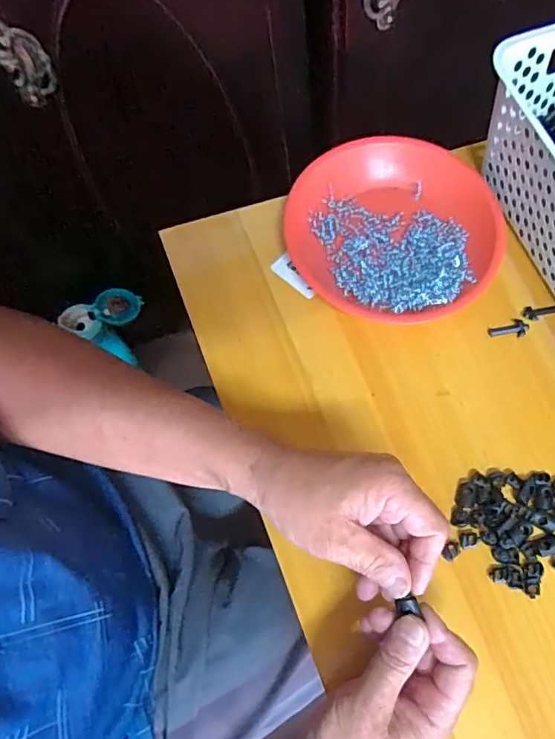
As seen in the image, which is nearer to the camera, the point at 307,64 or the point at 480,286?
the point at 480,286

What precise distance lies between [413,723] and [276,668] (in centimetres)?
15.6

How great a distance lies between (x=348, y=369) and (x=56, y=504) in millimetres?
242

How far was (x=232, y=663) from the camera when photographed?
39.2cm

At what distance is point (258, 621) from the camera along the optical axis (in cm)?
40.2

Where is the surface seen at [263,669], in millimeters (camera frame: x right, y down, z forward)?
(-8, 247, 391)

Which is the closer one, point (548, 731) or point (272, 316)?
point (548, 731)

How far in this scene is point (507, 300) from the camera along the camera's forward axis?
1.484ft

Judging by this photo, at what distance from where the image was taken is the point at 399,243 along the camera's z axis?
48.5 centimetres

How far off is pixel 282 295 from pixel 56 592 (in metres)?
0.293

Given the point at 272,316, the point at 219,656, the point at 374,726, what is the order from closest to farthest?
1. the point at 374,726
2. the point at 219,656
3. the point at 272,316

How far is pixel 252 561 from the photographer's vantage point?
0.461 metres

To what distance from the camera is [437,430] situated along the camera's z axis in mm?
414

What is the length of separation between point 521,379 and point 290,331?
0.689 feet

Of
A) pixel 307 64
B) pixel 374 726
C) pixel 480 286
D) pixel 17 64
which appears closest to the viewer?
pixel 374 726

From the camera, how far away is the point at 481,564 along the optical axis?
1.168 feet

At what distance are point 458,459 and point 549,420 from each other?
0.089m

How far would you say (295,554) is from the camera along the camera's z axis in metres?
0.387

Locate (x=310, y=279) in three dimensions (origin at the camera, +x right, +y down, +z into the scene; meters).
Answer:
(0.039, -0.075, 0.484)

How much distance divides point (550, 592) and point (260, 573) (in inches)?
9.74

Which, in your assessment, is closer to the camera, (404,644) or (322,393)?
(404,644)

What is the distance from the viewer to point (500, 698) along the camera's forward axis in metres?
0.317

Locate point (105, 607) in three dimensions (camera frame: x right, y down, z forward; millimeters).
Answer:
(-107, 161, 346)
